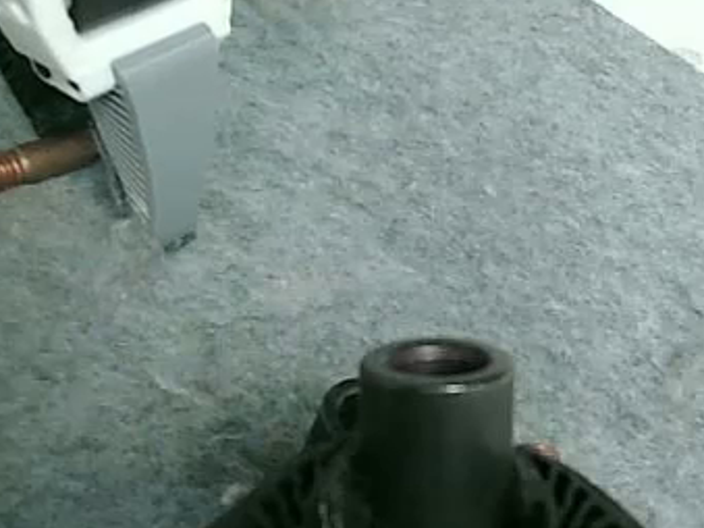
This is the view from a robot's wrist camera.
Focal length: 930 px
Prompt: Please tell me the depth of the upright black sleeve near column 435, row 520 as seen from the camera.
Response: From the lens, the upright black sleeve near column 435, row 520 is about 11.0cm away.

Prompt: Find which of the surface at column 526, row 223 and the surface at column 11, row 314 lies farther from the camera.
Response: Of the two, the surface at column 526, row 223 and the surface at column 11, row 314, the farther is the surface at column 526, row 223.

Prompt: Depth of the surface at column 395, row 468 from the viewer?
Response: The z-distance from the camera to the surface at column 395, row 468 is 11.1cm.

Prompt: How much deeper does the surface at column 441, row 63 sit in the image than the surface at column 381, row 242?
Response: Relative to the camera, the surface at column 441, row 63 is deeper than the surface at column 381, row 242 by 8.6cm.

